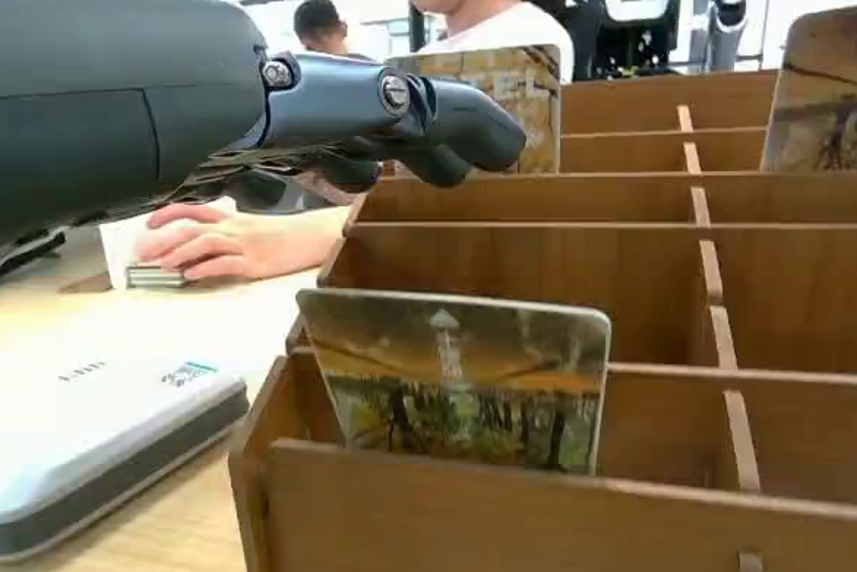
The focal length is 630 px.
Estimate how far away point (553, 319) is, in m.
0.093
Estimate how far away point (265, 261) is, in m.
0.521
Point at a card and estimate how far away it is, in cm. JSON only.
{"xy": [465, 375], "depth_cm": 10.9}
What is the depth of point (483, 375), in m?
0.108
